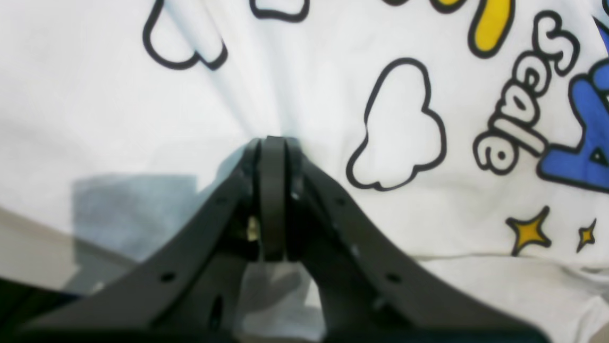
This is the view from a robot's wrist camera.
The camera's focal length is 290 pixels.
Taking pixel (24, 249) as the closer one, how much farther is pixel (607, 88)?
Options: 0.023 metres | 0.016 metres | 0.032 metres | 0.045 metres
0.045 metres
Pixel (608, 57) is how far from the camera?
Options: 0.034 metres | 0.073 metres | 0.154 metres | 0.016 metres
0.154 metres
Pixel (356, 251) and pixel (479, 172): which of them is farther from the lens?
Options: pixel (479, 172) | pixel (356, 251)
pixel (479, 172)
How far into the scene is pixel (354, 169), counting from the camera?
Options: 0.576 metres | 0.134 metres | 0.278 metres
0.134 metres
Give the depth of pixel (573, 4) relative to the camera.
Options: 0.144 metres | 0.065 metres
0.144 metres
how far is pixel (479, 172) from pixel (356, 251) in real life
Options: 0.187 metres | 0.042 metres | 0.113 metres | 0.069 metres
0.113 metres
